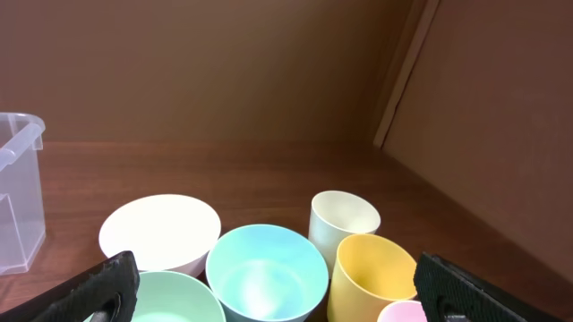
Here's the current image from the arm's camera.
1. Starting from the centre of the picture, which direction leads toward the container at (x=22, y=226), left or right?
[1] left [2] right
[1] left
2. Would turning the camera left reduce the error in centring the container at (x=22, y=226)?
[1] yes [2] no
[1] yes
